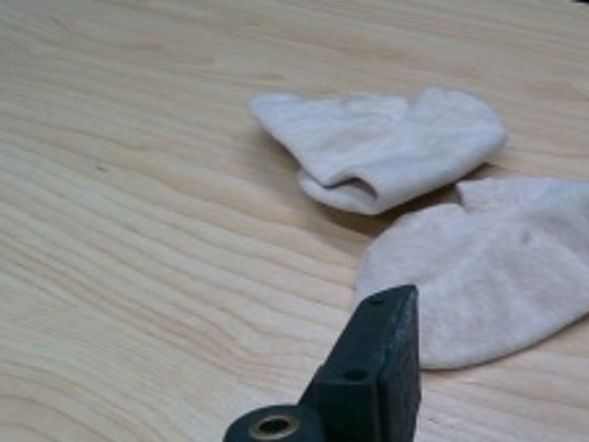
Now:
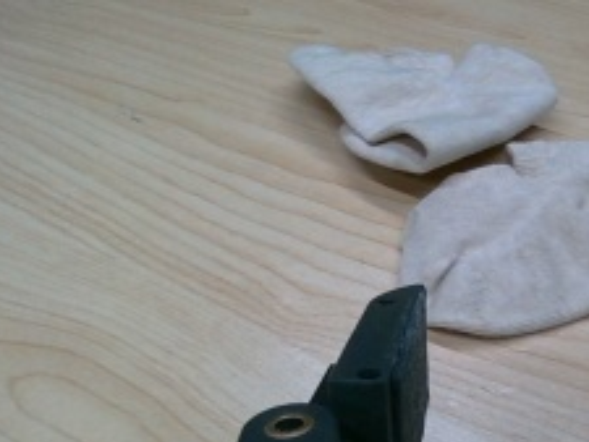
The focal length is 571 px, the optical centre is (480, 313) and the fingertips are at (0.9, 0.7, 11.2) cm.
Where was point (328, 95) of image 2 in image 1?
[285, 142]
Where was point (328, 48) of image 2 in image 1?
[288, 95]
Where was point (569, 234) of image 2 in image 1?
[514, 268]
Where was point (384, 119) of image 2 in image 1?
[339, 164]
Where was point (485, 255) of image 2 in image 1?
[434, 291]
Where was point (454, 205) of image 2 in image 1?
[404, 244]
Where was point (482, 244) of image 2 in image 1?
[431, 281]
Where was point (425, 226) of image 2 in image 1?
[377, 265]
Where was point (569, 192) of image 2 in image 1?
[514, 227]
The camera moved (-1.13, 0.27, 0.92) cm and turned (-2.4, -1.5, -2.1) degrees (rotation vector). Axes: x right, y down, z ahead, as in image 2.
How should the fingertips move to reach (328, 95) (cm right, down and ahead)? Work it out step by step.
Same point in image 1: (285, 142)
Lens distortion: small
Corrected for the turn = (285, 142) rotated by (2.4, 1.5, 2.1) degrees = (306, 110)
Parallax in x = 306 - 328 = -22 px
Pixels from centre = 306 - 480 = -174 px
Depth = (focal length × move right - pixels from centre × move ahead) / parallax = (571 × (-1.13) - (-174) × 0.92) / (-22) = (-645.23 - (-160.08)) / (-22) = -485.15 / (-22) = 22.1 cm
Right of the camera = (x - centre x) × depth / focal length = (328 - 480) × 22.1 / 571 = -5.9 cm
Down from the camera = (y - centre y) × depth / focal length = (95 - 313) × 22.1 / 571 = -8.4 cm
From the fingertips = (right, down, depth) - fingertips = (-5.9, -8.4, 22.1) - (0.9, 0.7, 11.2) = (-6.8, -9.1, 10.9) cm
Between the fingers? no
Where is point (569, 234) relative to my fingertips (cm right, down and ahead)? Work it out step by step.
Same point in image 1: (514, 268)
Lens distortion: small
Corrected for the turn = (514, 268) rotated by (2.4, 1.5, 2.1) degrees = (531, 245)
Parallax in x = 531 - 569 = -38 px
Pixels from centre = 531 - 480 = 51 px
Depth = (focal length × move right - pixels from centre × move ahead) / parallax = (571 × (-1.13) - 51 × 0.92) / (-38) = (-645.23 - 46.92) / (-38) = -692.15 / (-38) = 18.2 cm
Right of the camera = (x - centre x) × depth / focal length = (569 - 480) × 18.2 / 571 = 2.8 cm
Down from the camera = (y - centre y) × depth / focal length = (234 - 313) × 18.2 / 571 = -2.5 cm
From the fingertips = (right, down, depth) - fingertips = (2.8, -2.5, 18.2) - (0.9, 0.7, 11.2) = (1.9, -3.2, 7.0) cm
Between the fingers? no
